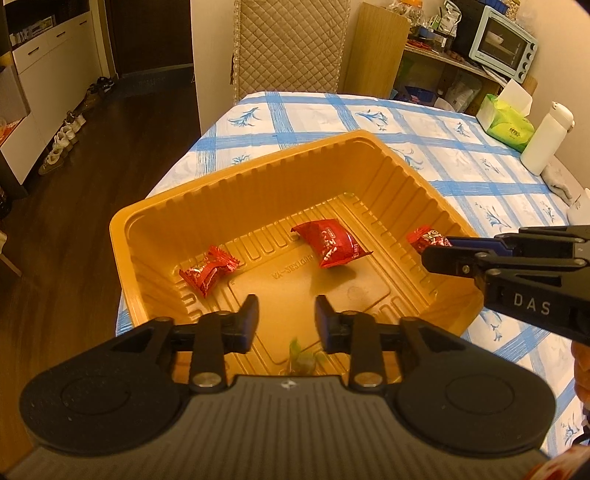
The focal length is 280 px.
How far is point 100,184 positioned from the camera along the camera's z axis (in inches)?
50.35

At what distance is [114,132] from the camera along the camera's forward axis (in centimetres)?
157.5

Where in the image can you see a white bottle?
(545,140)

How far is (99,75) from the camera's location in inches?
75.03

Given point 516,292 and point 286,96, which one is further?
point 286,96

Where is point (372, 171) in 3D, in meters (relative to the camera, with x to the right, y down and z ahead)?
(0.091, -0.067, 0.282)

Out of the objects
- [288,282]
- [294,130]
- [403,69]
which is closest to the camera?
[288,282]

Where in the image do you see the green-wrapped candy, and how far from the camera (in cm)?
(304, 357), 20.0 cm

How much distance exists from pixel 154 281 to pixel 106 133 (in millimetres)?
1983

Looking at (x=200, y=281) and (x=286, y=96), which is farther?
(x=286, y=96)

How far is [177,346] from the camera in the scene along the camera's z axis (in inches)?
3.44

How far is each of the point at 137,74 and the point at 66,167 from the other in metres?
1.526

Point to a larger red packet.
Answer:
(332, 244)

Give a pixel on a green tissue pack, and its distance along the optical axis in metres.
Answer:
(510, 124), 0.445 metres

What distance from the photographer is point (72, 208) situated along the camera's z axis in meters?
1.164

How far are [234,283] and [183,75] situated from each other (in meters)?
2.628

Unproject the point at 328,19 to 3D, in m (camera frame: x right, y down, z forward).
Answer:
(0.151, -0.804, 0.794)

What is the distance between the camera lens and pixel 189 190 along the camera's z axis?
8.23 inches

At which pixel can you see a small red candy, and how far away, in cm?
(208,271), 21.7 cm

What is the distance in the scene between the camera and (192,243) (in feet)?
0.775

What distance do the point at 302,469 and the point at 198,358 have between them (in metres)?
0.044

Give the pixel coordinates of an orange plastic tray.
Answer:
(236, 185)

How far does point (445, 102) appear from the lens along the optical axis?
101.6cm
